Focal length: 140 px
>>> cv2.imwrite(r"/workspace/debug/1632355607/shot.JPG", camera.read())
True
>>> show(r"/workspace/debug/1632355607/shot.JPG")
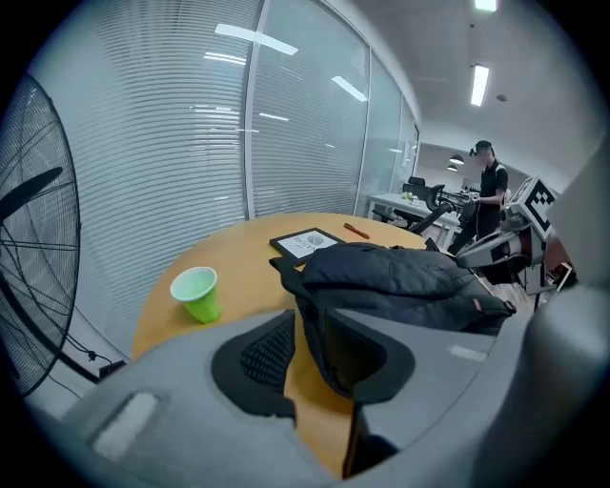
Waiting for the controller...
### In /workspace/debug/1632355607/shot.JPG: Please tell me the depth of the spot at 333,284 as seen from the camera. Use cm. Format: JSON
{"estimate_cm": 20.0}

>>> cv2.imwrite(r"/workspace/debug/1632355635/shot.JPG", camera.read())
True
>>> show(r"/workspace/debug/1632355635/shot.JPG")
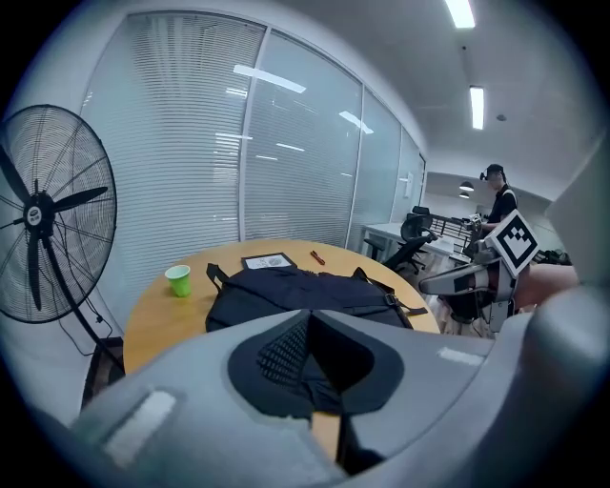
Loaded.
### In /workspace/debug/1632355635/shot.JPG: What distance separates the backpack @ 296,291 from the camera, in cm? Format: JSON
{"estimate_cm": 35.2}

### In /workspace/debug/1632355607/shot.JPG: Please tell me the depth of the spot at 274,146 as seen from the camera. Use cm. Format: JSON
{"estimate_cm": 66.0}

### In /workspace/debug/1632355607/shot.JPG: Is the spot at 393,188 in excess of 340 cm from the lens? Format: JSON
{"estimate": false}

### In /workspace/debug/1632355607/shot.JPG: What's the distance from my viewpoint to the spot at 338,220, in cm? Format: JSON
{"estimate_cm": 70.5}

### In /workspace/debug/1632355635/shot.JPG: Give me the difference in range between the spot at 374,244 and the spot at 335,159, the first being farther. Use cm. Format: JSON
{"estimate_cm": 25.6}

